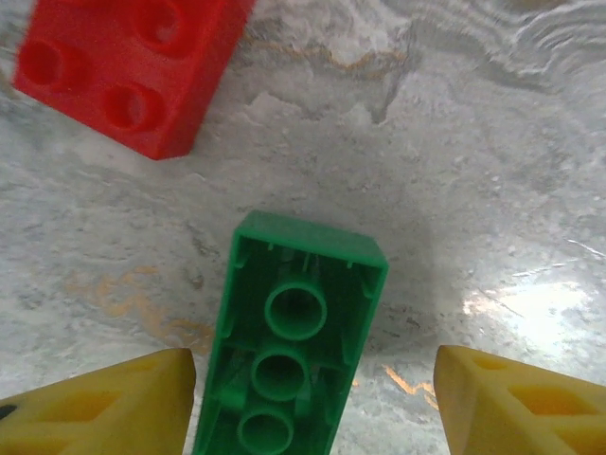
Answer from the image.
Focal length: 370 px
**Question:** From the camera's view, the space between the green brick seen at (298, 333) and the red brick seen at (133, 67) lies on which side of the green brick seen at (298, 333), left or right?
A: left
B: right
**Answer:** A

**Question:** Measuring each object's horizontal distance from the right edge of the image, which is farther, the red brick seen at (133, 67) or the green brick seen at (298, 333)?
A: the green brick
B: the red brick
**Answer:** B

